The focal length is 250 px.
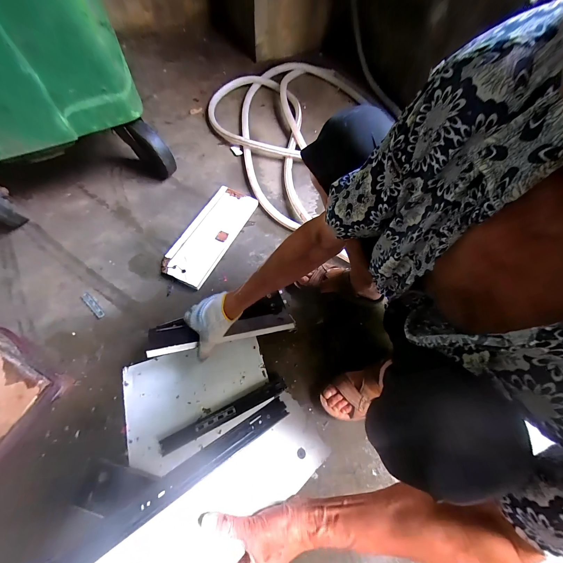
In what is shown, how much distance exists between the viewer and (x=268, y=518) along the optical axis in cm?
32.6

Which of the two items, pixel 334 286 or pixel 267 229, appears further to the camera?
pixel 267 229

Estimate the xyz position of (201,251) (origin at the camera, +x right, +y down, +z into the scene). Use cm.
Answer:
(-25.7, -9.8, 79.4)

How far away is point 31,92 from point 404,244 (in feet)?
2.979

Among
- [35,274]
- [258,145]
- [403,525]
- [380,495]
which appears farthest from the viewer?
[258,145]

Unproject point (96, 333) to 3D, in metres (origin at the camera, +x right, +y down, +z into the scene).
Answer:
(-0.514, 0.145, 0.686)

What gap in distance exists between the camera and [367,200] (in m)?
0.321

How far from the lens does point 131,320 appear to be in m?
0.705

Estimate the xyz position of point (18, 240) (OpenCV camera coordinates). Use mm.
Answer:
(-832, -130, 782)

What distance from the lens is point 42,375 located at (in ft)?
2.006

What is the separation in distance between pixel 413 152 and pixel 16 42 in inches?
32.98

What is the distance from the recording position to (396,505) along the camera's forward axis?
0.321 meters

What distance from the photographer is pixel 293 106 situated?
1.156 metres

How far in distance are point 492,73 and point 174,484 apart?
1.835 feet

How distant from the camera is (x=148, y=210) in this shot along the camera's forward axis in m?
0.873

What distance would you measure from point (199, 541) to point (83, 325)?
63.1 centimetres

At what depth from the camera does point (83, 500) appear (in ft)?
1.702

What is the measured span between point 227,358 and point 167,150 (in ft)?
2.339

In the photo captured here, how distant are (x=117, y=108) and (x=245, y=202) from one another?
44.5cm

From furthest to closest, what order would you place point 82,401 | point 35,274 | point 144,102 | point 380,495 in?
point 144,102, point 35,274, point 82,401, point 380,495

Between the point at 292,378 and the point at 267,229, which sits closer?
the point at 292,378

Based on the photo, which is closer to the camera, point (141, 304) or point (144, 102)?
point (141, 304)

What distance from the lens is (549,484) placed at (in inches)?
8.67
